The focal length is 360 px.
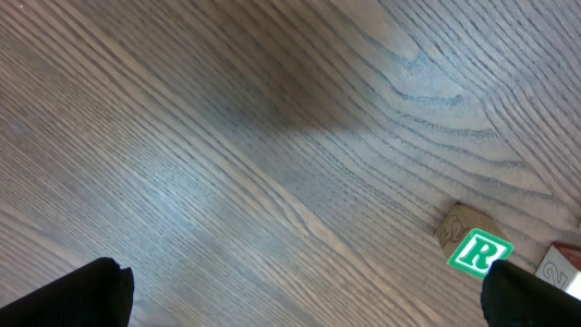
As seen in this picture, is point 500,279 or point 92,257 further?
point 92,257

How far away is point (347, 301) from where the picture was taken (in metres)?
0.280

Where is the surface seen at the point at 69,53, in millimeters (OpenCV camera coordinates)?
(-141, -70, 224)

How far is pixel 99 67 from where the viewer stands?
22.5 cm

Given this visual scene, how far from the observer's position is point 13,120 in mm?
245

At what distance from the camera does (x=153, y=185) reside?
25.5 centimetres

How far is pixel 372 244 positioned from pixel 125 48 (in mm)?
212

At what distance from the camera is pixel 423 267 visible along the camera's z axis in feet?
0.857

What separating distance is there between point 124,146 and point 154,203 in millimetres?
46

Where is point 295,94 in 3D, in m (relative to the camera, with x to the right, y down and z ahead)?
(0.003, -0.043, 0.221)

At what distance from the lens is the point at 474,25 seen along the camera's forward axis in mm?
196

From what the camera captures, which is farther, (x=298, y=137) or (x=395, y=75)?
(x=298, y=137)

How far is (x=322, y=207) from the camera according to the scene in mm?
250

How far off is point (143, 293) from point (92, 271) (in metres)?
0.240

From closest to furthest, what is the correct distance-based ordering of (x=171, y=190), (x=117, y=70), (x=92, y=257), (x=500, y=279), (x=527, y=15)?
(x=500, y=279) < (x=527, y=15) < (x=117, y=70) < (x=171, y=190) < (x=92, y=257)

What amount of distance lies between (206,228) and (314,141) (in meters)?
0.106

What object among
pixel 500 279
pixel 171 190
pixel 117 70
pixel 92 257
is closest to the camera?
pixel 500 279

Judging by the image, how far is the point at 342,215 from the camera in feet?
0.821

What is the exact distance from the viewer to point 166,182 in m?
0.253

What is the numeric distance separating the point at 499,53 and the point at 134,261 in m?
0.294

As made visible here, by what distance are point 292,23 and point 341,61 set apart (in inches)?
1.44

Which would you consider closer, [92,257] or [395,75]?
[395,75]

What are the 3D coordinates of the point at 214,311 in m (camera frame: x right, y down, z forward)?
(-0.063, 0.122, 0.297)
